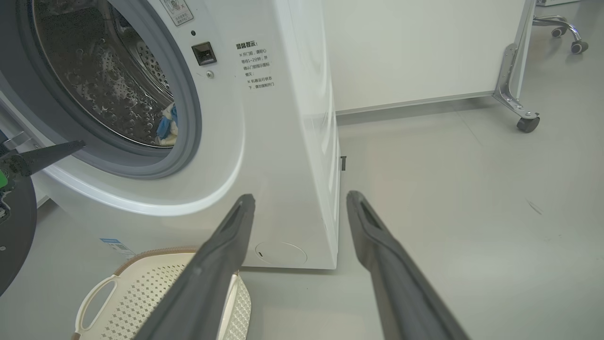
I need to know which of pixel (398, 276) and pixel (502, 141) is farther from the camera. Answer in JSON.
Answer: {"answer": "pixel (502, 141)"}
Say the depth of pixel (259, 131). Answer in centimetres. Answer in JSON.
Answer: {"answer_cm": 28.6}
Report the depth value at pixel (306, 97). Answer in centimetres. Answer in JSON.
Answer: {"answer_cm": 27.2}
